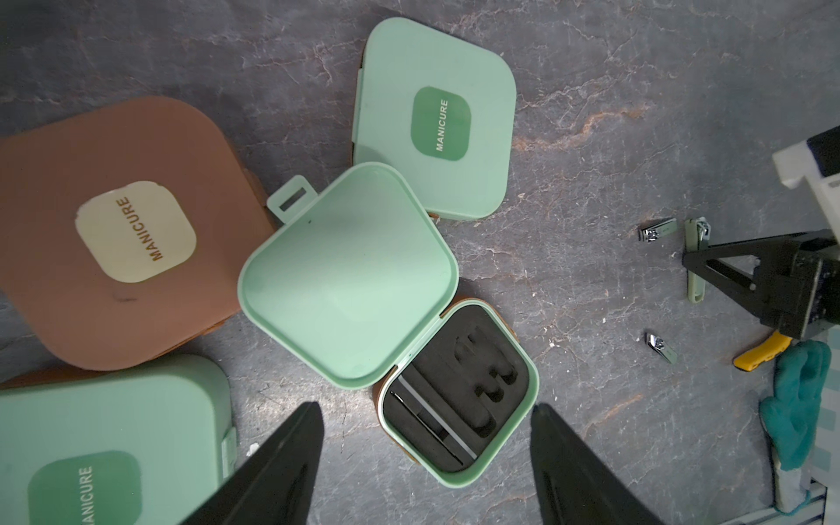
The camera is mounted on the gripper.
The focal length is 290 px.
To line the gripper up with the brown case at (x=113, y=227), it needs to move 14cm to the left.
To line the gripper up with the open case at (x=508, y=409), it needs to move 7cm to the right.
In image space, the end effector points at the brown case at (x=113, y=227) after moving up.
The forward distance from the fingertips along the approach axis to the open case at (x=508, y=409) is 10cm.
Only counting the approach direction, the brown case at (x=113, y=227) is forward of the fingertip plane by 6cm.
